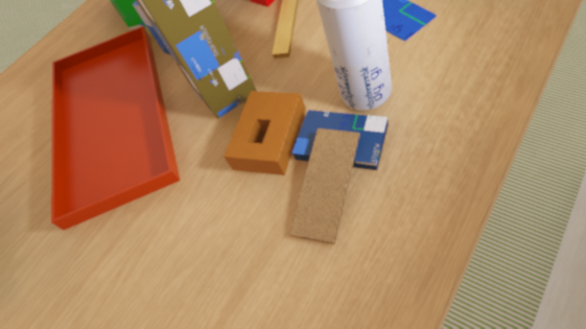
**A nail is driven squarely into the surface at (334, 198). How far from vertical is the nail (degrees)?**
9

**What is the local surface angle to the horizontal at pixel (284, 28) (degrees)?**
0

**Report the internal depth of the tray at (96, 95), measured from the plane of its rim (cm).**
1.5

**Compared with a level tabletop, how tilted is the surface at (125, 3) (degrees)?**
90

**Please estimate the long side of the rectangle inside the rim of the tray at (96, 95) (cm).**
23.8

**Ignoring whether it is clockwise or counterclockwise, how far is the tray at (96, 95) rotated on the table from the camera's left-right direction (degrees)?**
71

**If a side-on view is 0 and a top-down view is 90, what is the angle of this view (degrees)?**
54

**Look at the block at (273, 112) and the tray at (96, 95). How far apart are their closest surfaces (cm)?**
5.4

